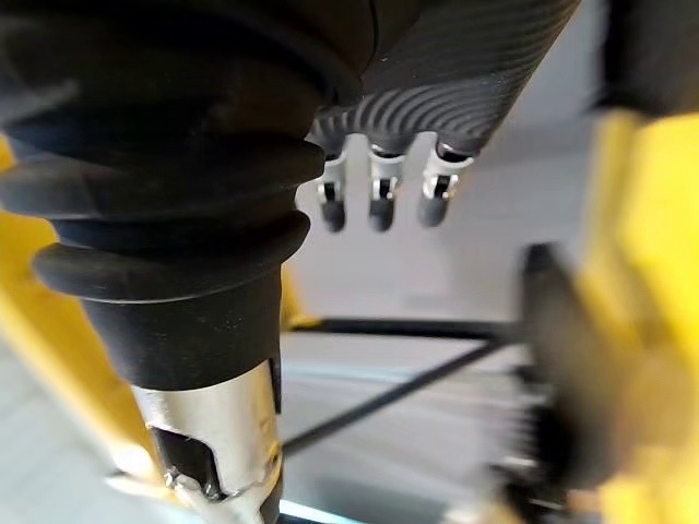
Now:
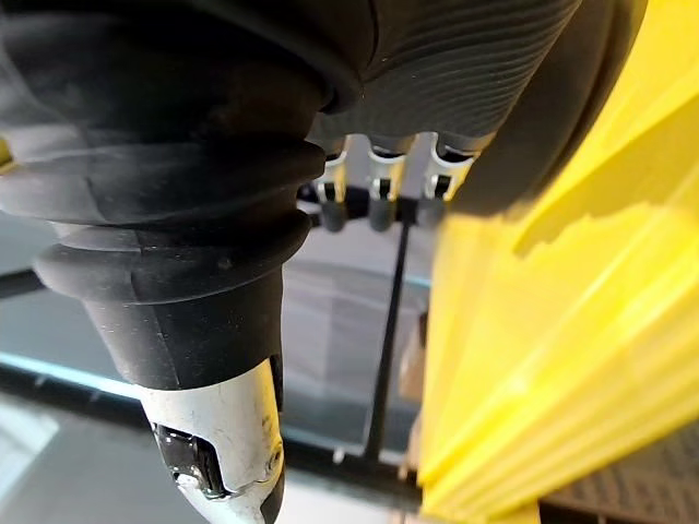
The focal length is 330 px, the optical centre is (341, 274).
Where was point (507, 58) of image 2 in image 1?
on the gripper
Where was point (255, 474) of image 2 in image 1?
on the gripper
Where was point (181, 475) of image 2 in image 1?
on the gripper
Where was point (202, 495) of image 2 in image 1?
on the gripper
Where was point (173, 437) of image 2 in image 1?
on the gripper
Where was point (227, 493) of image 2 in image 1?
on the gripper
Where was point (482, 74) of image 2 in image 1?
on the gripper
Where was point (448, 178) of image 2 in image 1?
on the gripper
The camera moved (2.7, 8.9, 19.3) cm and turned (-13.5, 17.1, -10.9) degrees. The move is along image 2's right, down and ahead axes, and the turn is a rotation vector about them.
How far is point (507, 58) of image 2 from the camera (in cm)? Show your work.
Same point in image 1: it moves with the camera, so can't triangulate
Depth ≈ 7.0 cm
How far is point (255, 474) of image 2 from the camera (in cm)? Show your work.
Same point in image 1: it moves with the camera, so can't triangulate
Depth ≈ 7.6 cm
